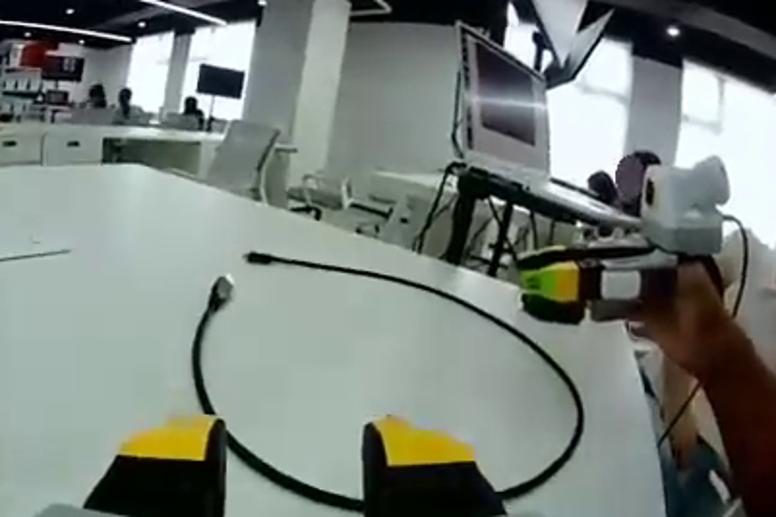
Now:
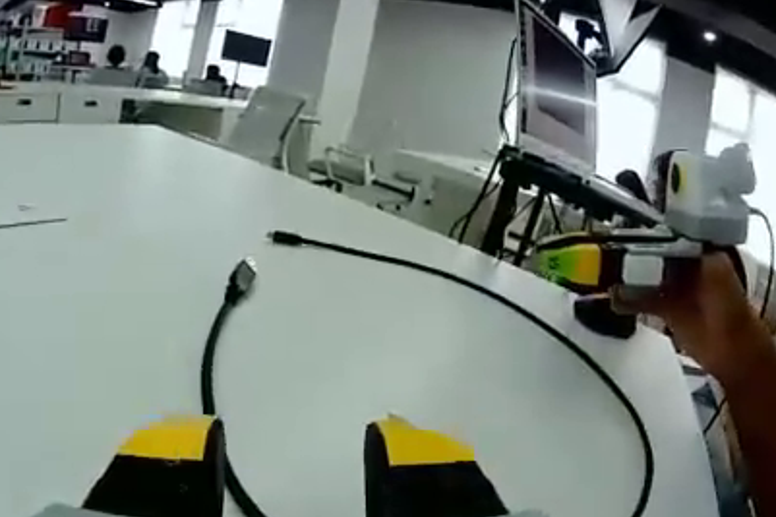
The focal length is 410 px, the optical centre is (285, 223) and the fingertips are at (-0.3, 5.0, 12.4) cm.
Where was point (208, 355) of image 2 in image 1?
[195, 356]
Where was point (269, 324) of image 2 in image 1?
[253, 331]
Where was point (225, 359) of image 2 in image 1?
[213, 357]
